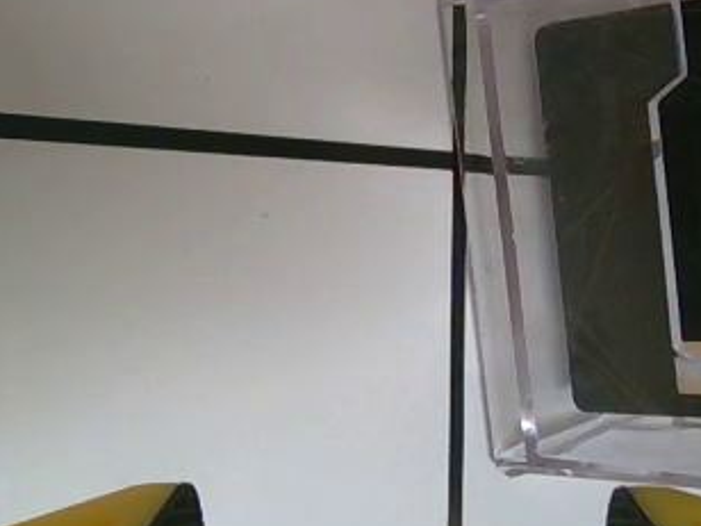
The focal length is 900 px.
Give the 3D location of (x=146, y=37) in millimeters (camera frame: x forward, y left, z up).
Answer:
(153, 35, 39)

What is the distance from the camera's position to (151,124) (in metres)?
0.154

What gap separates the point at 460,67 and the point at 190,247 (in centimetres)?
7.2

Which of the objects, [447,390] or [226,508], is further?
[447,390]

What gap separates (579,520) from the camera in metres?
0.215

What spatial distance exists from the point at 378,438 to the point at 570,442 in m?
0.054

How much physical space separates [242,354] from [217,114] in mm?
43

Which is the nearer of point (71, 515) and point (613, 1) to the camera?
point (71, 515)

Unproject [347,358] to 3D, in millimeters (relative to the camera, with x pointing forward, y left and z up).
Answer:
(178, 1, -18)

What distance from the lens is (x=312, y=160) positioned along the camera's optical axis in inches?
6.76

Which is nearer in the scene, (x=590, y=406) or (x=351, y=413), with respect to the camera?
(x=351, y=413)

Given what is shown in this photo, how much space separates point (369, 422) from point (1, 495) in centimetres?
6.9

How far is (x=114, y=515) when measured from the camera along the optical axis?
8.5cm

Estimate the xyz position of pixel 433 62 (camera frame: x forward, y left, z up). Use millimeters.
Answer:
(186, -17, 42)

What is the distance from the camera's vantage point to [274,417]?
0.169m

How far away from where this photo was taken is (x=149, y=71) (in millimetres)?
153

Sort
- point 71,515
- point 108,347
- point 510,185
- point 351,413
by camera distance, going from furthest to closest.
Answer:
point 510,185 → point 351,413 → point 108,347 → point 71,515

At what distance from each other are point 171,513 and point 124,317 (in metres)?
0.072

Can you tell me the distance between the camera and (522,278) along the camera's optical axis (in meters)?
0.202

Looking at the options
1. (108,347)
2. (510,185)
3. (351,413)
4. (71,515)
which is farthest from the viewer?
(510,185)

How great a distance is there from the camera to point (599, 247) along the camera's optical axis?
196mm

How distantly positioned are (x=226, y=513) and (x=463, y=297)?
6.6cm

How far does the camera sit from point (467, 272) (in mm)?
193
